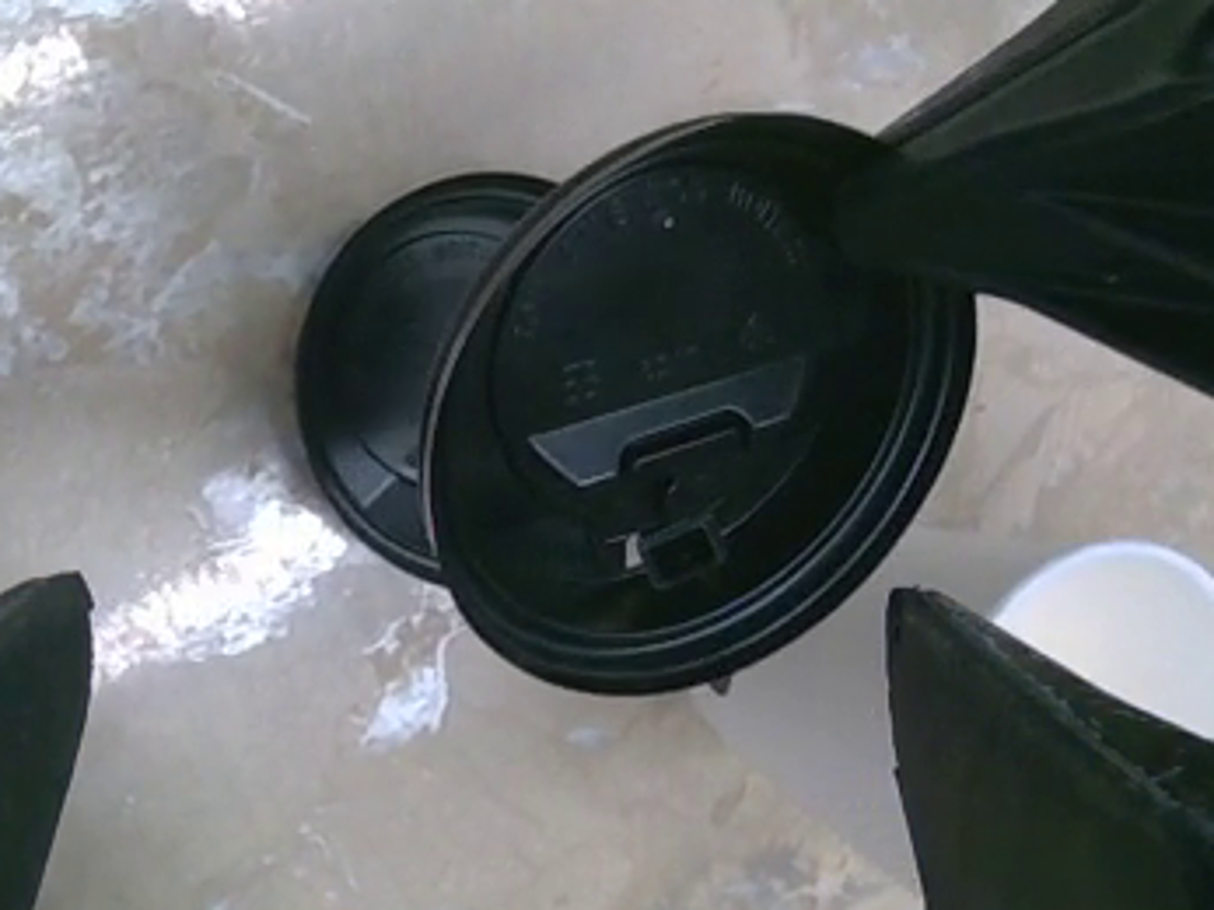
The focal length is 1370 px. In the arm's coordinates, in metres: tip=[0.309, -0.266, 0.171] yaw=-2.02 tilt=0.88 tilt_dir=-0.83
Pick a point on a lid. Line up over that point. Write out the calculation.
Lid: at (694, 418)
Going straight down, the gripper lands at: (204, 470)
Offset right in the picture ≈ 0.055 m
Offset up in the picture ≈ 0.017 m
Picture right, in the arm's axes = (cos(yaw), sin(yaw)) = (cos(-2.02), sin(-2.02)) = (-0.434, -0.901)
Picture up, in the arm's axes = (-sin(yaw), cos(yaw)) = (0.901, -0.434)
Move = offset right * picture right + offset up * picture up = 0.055 * (-0.434, -0.901) + 0.017 * (0.901, -0.434) = (-0.009, -0.057) m
New position = tip + move = (0.309, -0.266) + (-0.009, -0.057) = (0.300, -0.323) m
Distance to move = sqrt((-0.009)^2 + (-0.057)^2) = 0.058 m
Lined up before the move (within 0.02 m)? 0.058 >= 0.02, so no
